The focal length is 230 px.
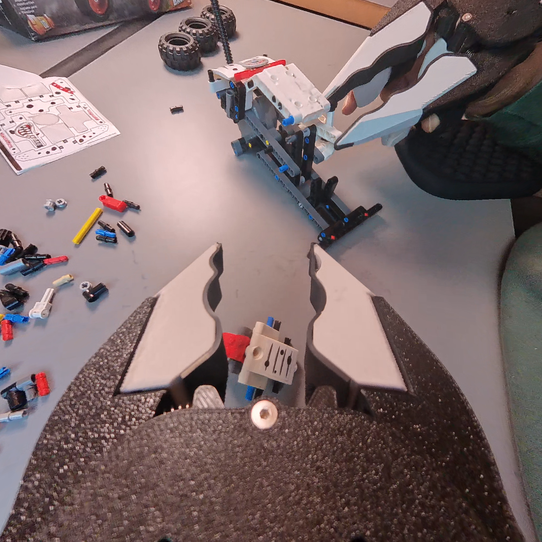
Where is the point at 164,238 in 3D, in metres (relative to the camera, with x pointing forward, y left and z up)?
(0.212, 0.099, 0.030)

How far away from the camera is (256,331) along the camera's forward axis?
0.158 metres

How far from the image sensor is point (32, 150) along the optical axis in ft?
0.774

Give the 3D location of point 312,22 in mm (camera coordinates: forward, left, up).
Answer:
(434, -80, 474)

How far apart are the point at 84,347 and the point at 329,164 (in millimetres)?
299

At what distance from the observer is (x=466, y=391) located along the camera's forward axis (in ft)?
0.592

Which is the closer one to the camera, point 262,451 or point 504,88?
point 262,451

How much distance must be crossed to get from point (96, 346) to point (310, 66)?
0.476 metres

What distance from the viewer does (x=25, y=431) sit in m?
0.144

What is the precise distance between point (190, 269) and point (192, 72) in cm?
36.8

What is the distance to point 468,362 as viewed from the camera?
0.190 metres

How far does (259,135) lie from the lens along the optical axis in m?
0.234

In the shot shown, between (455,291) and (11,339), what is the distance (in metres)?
0.369

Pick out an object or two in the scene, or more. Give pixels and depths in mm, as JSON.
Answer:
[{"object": "small white sub-assembly", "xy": [268, 356], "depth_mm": 153}]

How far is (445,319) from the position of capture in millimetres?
205

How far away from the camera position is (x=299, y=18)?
435 mm

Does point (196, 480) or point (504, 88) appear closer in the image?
point (196, 480)
